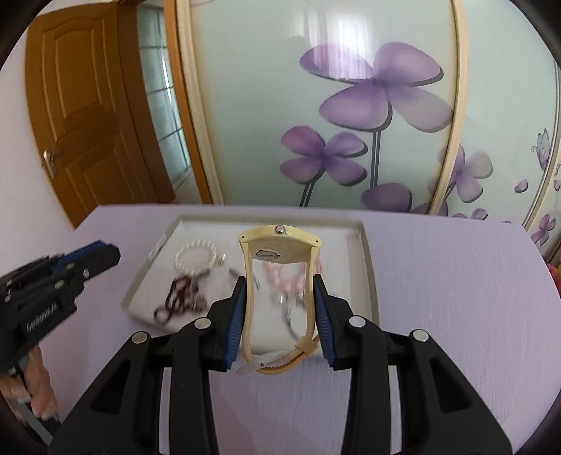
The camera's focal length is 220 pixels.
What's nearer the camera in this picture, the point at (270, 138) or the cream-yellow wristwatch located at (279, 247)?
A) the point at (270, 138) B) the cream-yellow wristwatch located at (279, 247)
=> B
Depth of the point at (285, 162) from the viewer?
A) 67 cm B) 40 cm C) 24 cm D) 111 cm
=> A
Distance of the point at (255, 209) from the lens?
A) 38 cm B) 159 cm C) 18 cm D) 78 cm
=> A
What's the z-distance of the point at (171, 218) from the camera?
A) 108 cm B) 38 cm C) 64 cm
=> B
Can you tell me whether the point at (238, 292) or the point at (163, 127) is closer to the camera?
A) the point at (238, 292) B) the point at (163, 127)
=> A
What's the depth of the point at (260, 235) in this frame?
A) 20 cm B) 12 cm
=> B
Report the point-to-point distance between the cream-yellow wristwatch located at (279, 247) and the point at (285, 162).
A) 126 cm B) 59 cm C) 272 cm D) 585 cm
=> B
